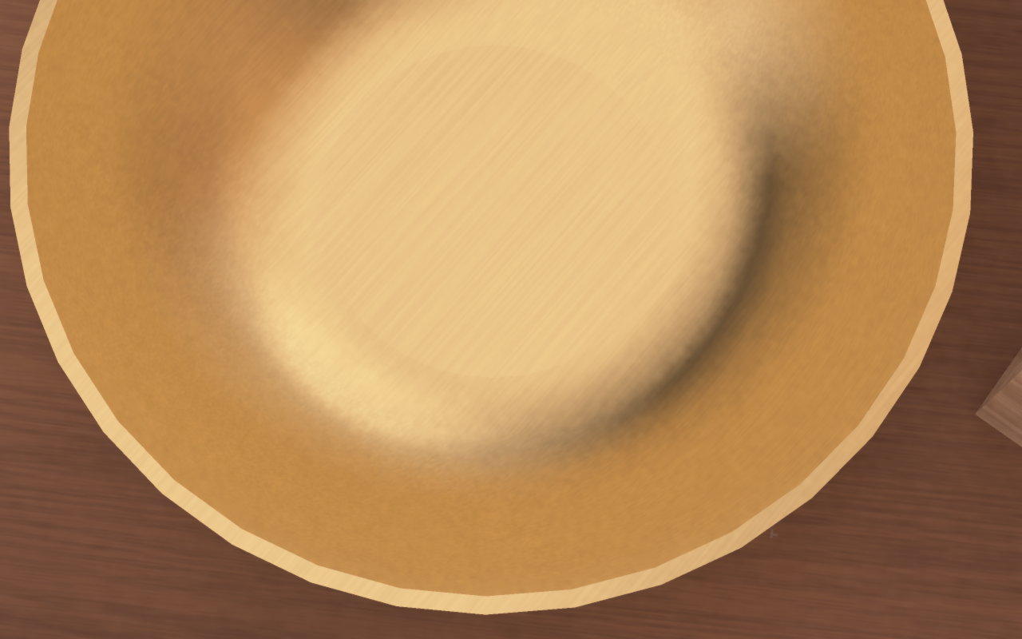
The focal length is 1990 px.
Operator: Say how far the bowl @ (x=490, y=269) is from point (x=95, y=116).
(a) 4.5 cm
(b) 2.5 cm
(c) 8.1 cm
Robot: c
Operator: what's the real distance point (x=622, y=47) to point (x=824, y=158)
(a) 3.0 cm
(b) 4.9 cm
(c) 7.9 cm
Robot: b
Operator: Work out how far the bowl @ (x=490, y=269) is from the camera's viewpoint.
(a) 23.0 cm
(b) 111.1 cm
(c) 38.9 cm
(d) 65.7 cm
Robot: c
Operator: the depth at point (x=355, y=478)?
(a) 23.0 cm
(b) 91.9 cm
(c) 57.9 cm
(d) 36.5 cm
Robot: d
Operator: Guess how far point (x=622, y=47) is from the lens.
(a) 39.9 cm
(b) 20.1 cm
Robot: a
